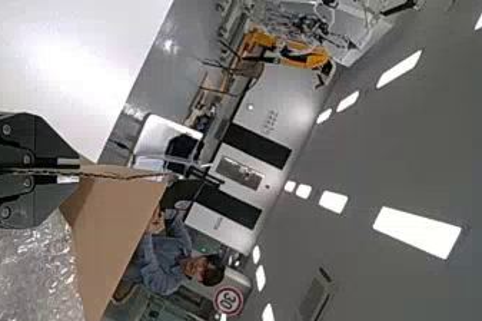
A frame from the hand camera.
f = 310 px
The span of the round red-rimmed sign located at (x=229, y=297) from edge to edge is 0.42 meters.
